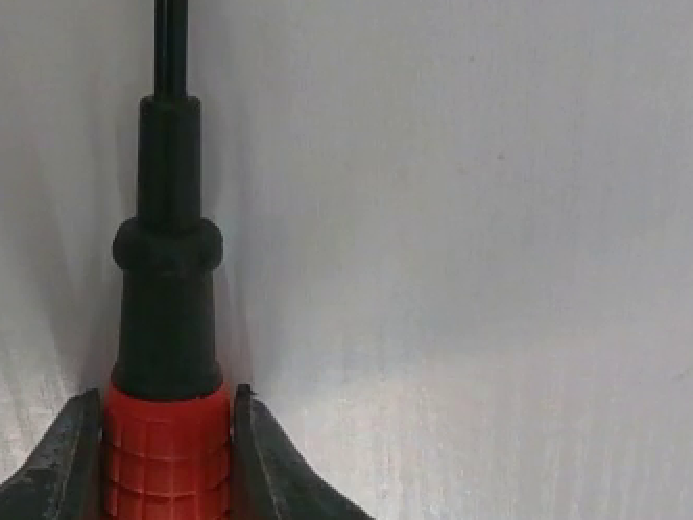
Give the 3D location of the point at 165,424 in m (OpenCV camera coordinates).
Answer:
(-0.027, 0.024, 0.129)

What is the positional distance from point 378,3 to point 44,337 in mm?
72

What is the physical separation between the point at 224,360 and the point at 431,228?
3.9 centimetres

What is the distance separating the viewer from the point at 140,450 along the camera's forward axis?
0.425 feet

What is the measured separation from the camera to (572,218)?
0.481 ft

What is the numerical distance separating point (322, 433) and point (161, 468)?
3.4 cm

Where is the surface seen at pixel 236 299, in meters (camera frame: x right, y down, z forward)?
(-0.018, 0.006, 0.143)

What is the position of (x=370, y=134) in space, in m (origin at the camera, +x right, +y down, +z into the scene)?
(0.003, -0.018, 0.136)

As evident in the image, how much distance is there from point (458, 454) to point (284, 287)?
45 mm

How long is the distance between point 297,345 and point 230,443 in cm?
2.2

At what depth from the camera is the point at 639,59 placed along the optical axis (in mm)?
139

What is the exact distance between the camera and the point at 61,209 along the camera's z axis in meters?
0.133

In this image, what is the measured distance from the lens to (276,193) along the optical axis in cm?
13.7

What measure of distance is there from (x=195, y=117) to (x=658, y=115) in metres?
0.068

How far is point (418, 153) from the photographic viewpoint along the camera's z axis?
139 millimetres

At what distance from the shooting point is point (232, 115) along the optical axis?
0.433 ft

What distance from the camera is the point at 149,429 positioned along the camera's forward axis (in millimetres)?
129

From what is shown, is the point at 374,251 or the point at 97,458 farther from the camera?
the point at 374,251

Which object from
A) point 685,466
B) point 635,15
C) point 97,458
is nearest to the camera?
point 97,458

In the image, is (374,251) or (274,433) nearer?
(274,433)

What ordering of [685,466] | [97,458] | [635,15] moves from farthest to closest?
1. [685,466]
2. [635,15]
3. [97,458]

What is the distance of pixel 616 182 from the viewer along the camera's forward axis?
0.145m
